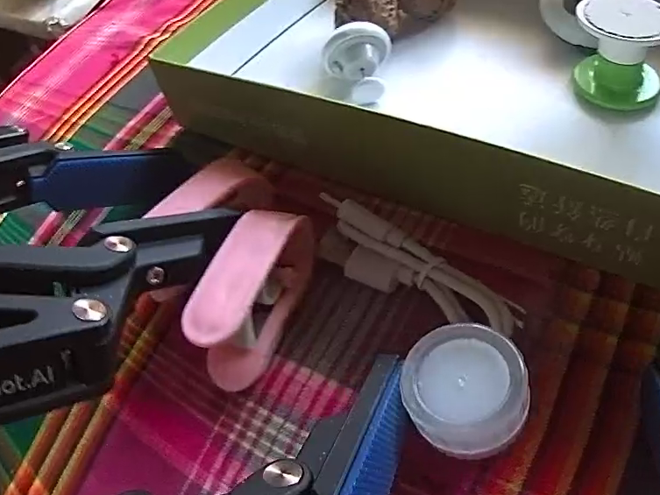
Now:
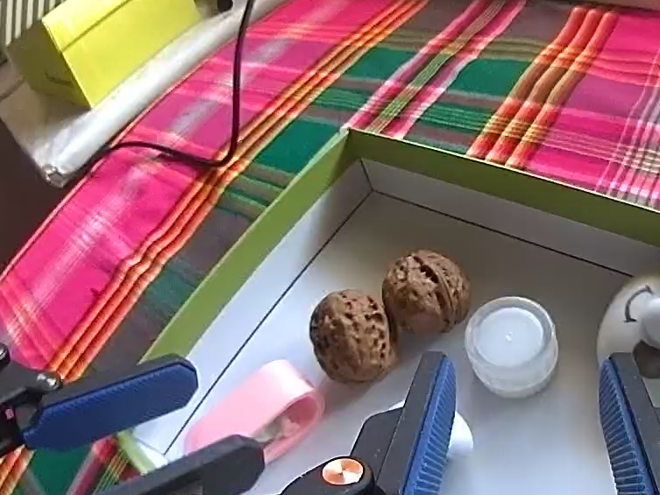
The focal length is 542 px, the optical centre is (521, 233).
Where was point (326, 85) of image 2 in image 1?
out of view
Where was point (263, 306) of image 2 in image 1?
[277, 26]
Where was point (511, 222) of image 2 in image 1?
out of view
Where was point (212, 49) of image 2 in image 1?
out of view
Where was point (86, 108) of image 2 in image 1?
out of view
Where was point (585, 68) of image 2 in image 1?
out of view
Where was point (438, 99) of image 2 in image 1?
out of view
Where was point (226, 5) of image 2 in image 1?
out of view
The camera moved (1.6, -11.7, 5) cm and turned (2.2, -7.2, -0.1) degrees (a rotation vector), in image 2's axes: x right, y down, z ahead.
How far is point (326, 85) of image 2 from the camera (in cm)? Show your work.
In image 1: out of view, so can't triangulate
Depth ≈ 29.3 cm
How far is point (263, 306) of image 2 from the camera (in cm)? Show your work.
In image 1: (277, 26)
Lens distortion: too large to triangulate
Depth ≈ 18.4 cm
